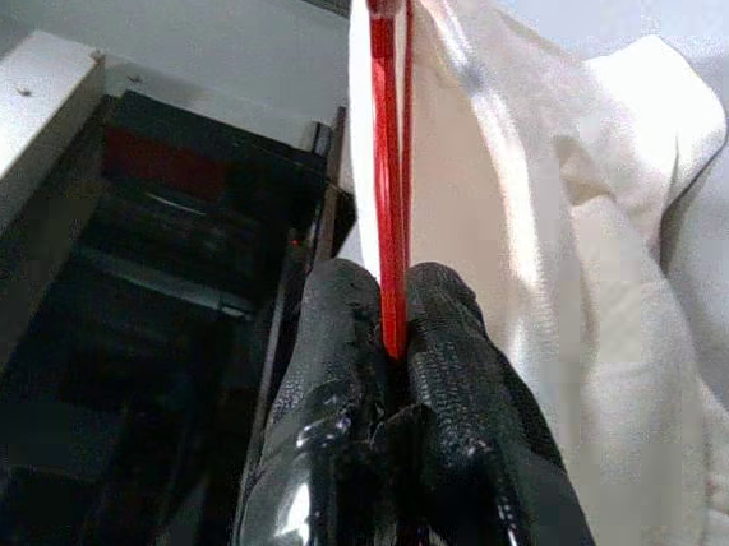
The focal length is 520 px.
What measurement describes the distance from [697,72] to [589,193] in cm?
7.3

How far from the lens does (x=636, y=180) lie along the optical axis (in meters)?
0.258

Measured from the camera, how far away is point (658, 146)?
0.253 m

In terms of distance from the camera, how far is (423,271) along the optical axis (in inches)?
3.39

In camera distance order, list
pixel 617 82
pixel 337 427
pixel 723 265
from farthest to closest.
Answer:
pixel 617 82 > pixel 723 265 > pixel 337 427

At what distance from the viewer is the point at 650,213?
9.66 inches

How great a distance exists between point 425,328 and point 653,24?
0.298 meters

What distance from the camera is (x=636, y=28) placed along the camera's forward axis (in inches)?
11.58

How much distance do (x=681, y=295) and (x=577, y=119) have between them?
0.443 feet

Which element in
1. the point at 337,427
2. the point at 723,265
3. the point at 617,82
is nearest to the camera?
the point at 337,427

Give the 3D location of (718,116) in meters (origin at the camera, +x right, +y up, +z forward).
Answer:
(0.158, 0.070, 0.227)

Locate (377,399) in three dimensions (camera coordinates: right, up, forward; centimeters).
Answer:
(0.2, -1.5, 6.2)

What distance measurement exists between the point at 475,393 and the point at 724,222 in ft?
0.659

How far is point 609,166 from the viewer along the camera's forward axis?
0.900 ft

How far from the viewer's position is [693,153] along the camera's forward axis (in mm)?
232

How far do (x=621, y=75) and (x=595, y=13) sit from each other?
7.9 centimetres

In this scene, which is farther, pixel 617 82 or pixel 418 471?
pixel 617 82

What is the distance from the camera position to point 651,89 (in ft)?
0.877

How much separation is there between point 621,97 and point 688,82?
0.043 m

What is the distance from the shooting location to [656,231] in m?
0.241

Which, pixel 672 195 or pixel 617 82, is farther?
pixel 617 82

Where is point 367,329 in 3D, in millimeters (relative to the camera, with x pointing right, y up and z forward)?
(0, -8, 72)

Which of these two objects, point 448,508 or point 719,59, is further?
point 719,59
